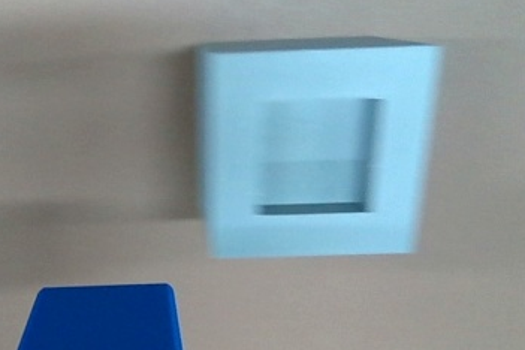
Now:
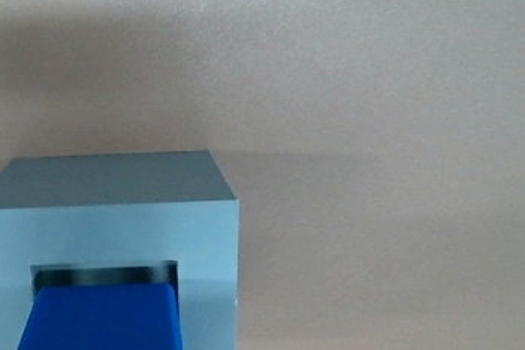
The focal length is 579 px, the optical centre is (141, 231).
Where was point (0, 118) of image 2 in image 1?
[195, 6]
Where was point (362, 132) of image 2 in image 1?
[508, 21]
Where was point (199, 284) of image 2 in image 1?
[400, 123]
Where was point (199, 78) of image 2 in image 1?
out of view
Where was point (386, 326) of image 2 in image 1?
[513, 202]
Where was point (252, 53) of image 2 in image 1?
out of view
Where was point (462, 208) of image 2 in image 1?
out of view
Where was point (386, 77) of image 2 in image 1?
out of view
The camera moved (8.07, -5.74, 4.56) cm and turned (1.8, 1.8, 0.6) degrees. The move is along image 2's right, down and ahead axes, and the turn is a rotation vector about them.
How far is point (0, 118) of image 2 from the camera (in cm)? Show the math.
In image 1: (195, 6)
Lens distortion: small
Without the rotation = (195, 6) rotated by (-1.8, -1.8, -0.6) degrees = (174, 27)
Shift in x = 174 - 0 = 174 px
Pixels from centre = 174 - 141 = 33 px
Depth = (focal length * move right - pixels from centre * move ahead) / shift = (579 * 8.07 - 33 * 4.56) / 174 = (4672.53 - 150.48) / 174 = 4522.05 / 174 = 26.0 cm
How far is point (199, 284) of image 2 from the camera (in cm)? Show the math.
In image 1: (400, 123)
Lens distortion: small
Without the rotation = (400, 123) rotated by (-1.8, -1.8, -0.6) degrees = (376, 140)
Shift in x = 376 - 199 = 177 px
Pixels from centre = 376 - 141 = 235 px
Depth = (focal length * move right - pixels from centre * move ahead) / shift = (579 * 8.07 - 235 * 4.56) / 177 = (4672.53 - 1071.6) / 177 = 3600.93 / 177 = 20.3 cm
